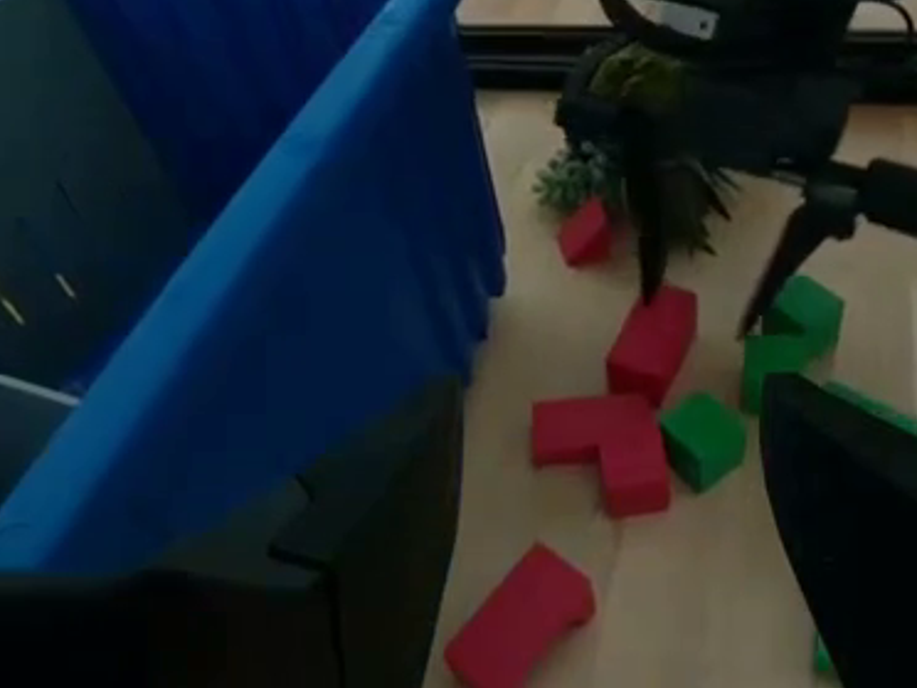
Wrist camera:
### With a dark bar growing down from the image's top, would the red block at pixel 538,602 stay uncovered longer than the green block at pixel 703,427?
Yes

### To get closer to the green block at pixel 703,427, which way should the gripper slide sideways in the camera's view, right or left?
Right

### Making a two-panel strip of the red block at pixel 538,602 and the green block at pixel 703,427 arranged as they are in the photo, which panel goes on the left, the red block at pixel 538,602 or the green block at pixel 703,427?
The red block

